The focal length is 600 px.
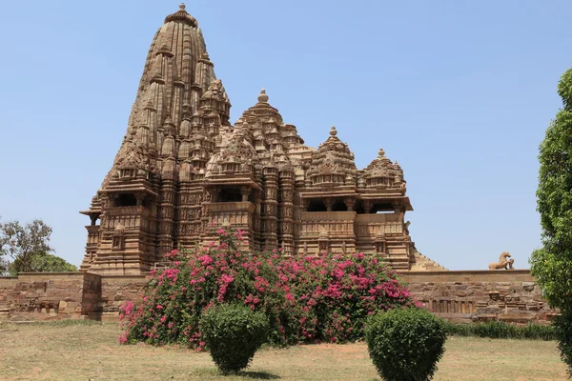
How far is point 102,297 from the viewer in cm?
2883

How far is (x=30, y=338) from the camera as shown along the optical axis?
20.1m

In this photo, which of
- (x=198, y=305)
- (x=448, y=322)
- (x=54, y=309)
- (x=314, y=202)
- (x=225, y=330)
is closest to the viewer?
(x=225, y=330)

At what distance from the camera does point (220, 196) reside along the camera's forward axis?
115 feet

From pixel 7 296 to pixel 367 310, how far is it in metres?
17.3

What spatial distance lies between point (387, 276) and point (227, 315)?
10268 millimetres

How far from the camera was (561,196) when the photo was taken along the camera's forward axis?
1299cm

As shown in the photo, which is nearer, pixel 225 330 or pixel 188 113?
pixel 225 330

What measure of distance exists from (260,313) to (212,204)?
21.3m

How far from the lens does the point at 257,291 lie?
18.8m

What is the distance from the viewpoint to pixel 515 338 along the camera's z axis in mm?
21406

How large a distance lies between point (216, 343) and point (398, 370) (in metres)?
3.73

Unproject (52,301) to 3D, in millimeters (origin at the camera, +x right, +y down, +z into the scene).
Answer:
(-10527, 5016, 27297)

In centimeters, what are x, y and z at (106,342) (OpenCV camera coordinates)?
(-584, 494, 1962)

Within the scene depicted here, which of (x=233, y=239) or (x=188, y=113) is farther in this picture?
(x=188, y=113)

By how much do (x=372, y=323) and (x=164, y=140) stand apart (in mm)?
31111

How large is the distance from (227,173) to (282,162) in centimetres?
449

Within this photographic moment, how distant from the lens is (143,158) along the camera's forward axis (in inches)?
1463

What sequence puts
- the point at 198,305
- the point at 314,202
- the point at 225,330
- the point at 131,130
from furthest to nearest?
the point at 131,130 → the point at 314,202 → the point at 198,305 → the point at 225,330

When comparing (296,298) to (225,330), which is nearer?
(225,330)

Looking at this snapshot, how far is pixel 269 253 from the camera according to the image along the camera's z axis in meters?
25.5

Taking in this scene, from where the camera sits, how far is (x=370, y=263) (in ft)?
71.5

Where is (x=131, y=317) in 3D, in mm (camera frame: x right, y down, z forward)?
(-5166, 4244, 20156)
